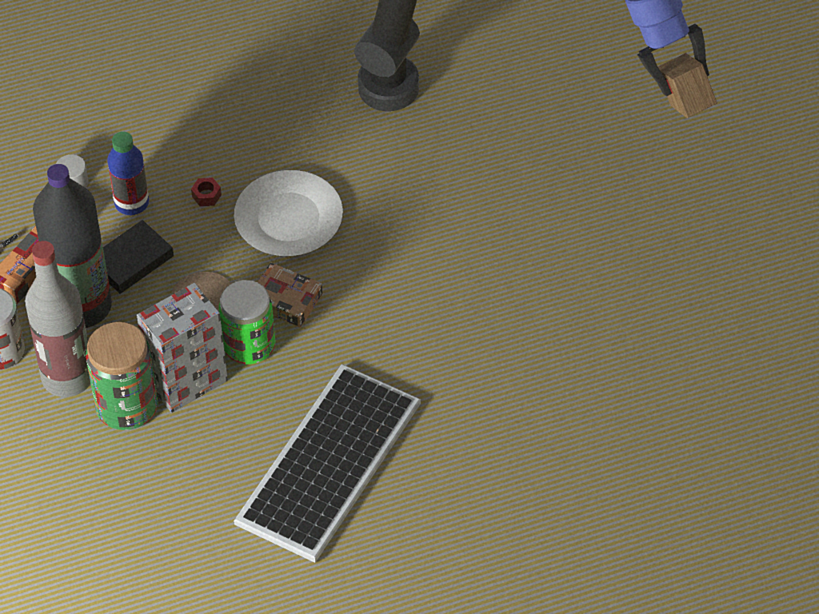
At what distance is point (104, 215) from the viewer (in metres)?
4.48

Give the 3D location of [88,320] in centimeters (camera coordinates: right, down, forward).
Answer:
(-46.7, 2.0, 434.8)

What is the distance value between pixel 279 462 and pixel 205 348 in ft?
0.62

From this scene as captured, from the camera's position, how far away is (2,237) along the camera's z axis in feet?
14.63

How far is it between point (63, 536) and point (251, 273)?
0.52m

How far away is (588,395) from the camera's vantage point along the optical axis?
14.023 ft

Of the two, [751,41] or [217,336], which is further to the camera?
[751,41]

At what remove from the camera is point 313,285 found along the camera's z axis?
436.3 cm

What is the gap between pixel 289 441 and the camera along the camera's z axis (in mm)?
4220

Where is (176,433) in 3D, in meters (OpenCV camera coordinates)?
(-0.331, 0.180, 4.248)

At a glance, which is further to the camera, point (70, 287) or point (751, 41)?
point (751, 41)

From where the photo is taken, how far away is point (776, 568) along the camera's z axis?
4100mm

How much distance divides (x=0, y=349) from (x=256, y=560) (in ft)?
1.63

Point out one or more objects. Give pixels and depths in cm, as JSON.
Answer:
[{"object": "plate", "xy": [288, 213], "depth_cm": 447.2}]

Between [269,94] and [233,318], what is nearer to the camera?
[233,318]

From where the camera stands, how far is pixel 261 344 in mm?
4279

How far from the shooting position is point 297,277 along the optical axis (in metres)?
4.37

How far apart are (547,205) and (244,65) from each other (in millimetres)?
544
